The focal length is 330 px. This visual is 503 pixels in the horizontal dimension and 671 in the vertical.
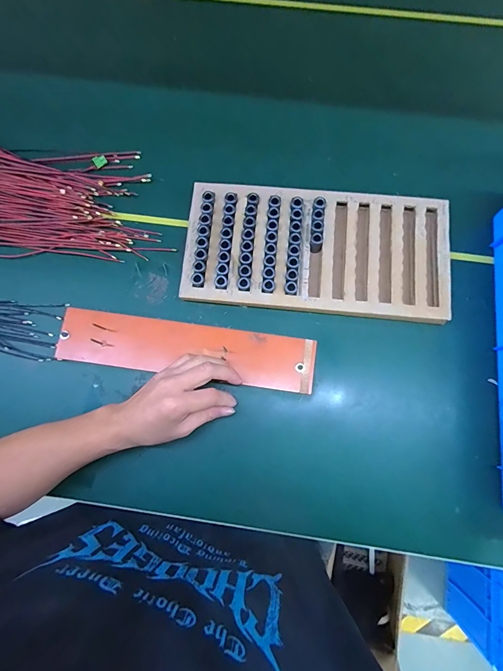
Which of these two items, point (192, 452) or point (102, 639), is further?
point (192, 452)

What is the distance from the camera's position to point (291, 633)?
0.28 meters

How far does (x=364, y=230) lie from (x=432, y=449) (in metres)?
0.30

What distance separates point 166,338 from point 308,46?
0.53 metres

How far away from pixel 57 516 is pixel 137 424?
14.7 cm

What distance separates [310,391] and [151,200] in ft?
1.17

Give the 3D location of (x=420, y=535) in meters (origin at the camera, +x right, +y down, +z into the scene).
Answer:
(0.208, 0.246, 0.406)

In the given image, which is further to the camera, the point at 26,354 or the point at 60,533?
the point at 26,354

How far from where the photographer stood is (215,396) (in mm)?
389

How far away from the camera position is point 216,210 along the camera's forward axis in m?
0.46

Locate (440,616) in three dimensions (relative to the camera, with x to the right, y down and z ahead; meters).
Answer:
(0.535, 0.793, 0.936)

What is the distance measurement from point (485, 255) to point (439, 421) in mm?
243

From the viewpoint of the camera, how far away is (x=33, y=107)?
52.9 centimetres

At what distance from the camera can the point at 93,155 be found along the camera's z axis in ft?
1.61

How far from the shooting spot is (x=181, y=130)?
50.1 centimetres

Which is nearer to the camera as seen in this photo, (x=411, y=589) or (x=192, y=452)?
(x=192, y=452)

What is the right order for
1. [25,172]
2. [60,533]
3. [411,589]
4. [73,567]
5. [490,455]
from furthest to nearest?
[411,589] → [25,172] → [490,455] → [60,533] → [73,567]

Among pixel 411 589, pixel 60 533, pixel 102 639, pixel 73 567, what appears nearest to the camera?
pixel 102 639

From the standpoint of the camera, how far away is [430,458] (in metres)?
0.43

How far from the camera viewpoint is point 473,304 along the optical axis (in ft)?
1.50

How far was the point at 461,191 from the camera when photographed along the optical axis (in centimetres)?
48.7

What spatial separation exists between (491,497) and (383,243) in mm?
345

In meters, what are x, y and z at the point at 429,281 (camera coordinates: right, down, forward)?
(0.237, -0.072, 0.441)
